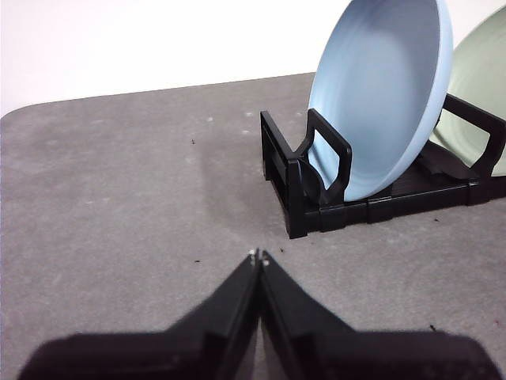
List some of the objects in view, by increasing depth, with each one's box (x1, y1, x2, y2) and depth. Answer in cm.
- light blue plate: [309, 0, 453, 201], 33.5 cm
- black dish rack: [260, 94, 506, 238], 37.0 cm
- pale green plate: [430, 6, 506, 177], 40.8 cm

